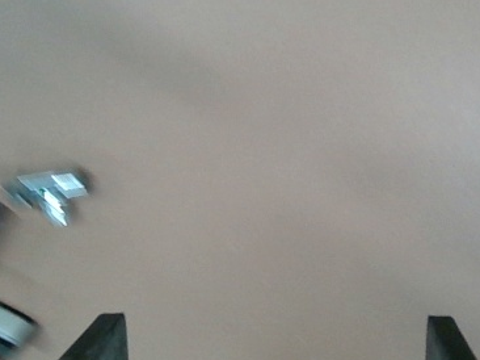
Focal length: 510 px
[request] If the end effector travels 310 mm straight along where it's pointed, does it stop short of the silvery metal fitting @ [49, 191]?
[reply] no
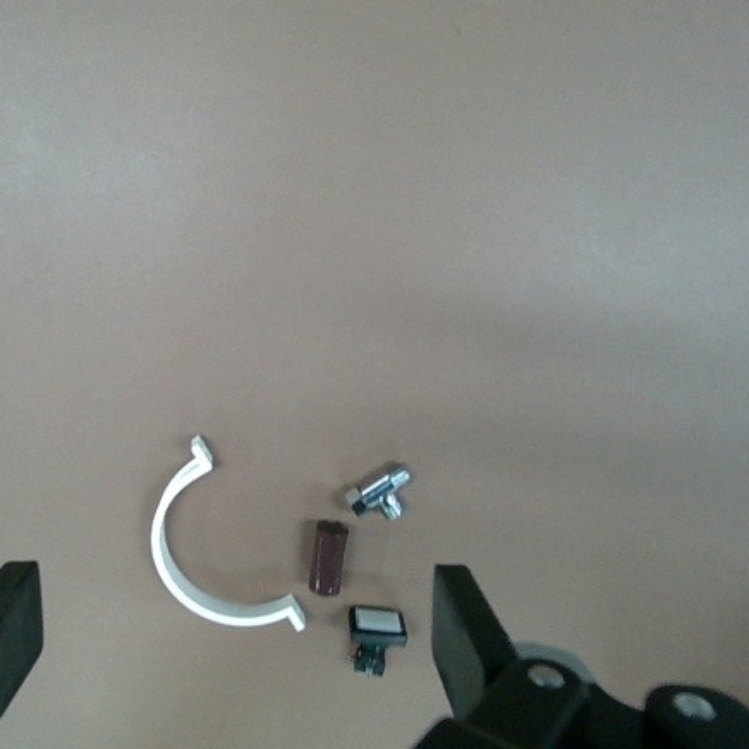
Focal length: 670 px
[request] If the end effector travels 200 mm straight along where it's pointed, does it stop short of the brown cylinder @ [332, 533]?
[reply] yes
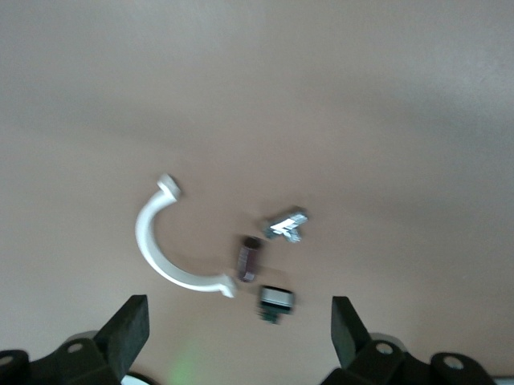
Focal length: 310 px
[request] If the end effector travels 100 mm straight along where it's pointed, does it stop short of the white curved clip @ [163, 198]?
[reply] yes
